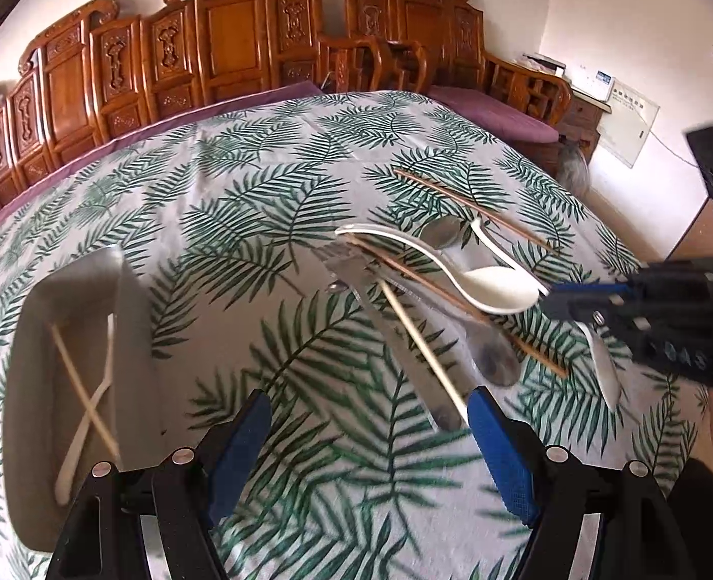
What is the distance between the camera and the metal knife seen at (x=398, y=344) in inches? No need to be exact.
About 8in

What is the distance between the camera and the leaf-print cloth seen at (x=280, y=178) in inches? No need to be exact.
About 13in

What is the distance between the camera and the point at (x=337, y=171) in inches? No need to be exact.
About 14in

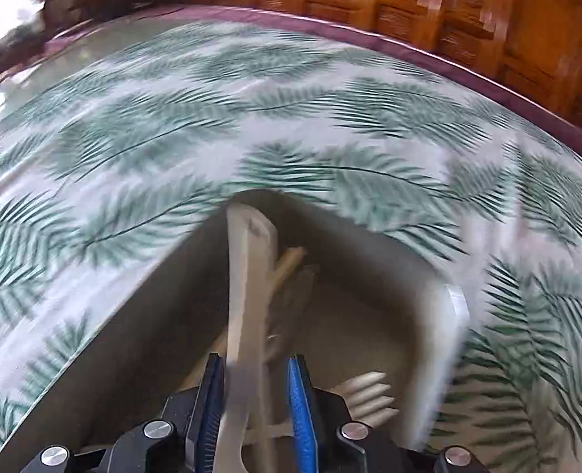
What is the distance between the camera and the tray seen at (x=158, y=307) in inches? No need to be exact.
About 5in

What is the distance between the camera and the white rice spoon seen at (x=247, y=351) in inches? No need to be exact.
About 5in

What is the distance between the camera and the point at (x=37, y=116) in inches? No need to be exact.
About 13in

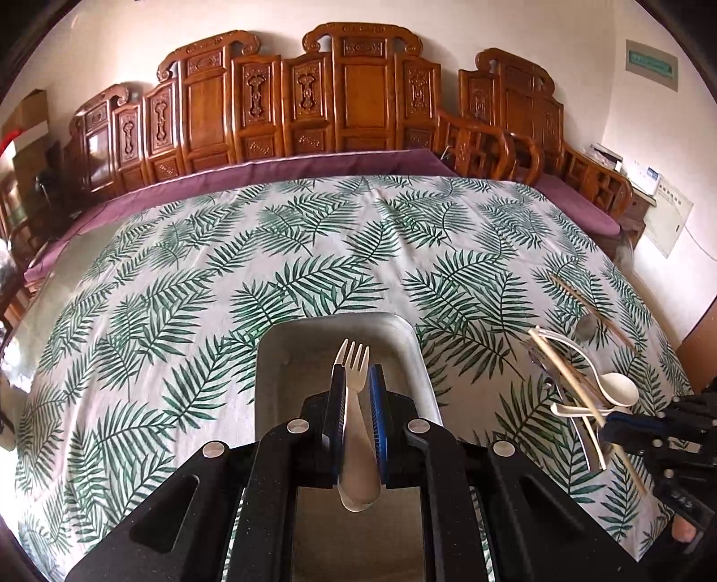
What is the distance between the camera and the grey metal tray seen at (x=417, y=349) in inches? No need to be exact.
About 8in

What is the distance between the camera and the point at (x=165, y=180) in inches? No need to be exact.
About 39in

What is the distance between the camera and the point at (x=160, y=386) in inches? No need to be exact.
About 9in

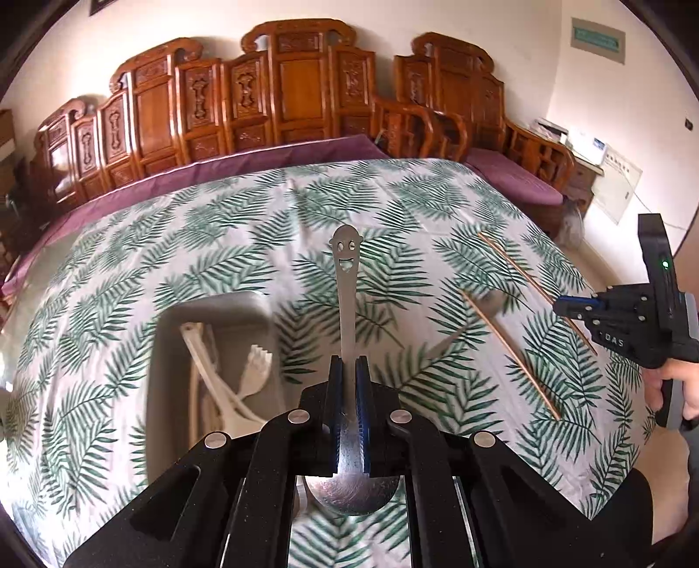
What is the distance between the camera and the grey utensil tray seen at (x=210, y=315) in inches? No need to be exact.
About 10in

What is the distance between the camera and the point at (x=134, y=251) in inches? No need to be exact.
About 15in

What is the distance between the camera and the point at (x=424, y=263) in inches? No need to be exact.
About 14in

